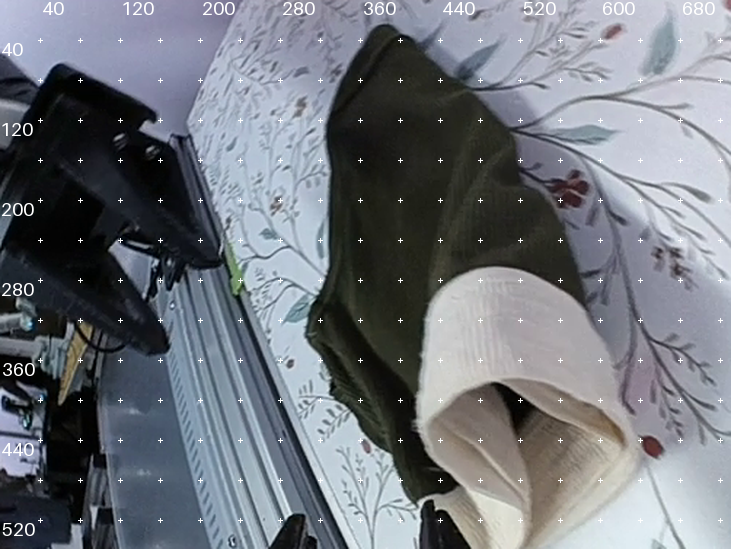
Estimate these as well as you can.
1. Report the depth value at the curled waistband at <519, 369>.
10.1 cm
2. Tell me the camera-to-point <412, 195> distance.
22.0 cm
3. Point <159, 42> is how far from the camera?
63.3 cm
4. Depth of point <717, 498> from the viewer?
10.5 cm
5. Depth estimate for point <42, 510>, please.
203.1 cm
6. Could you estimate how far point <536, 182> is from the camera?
17.9 cm
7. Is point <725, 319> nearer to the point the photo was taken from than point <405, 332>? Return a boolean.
true
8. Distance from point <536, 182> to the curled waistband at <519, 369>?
10.1 cm
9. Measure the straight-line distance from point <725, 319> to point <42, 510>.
290.2 cm
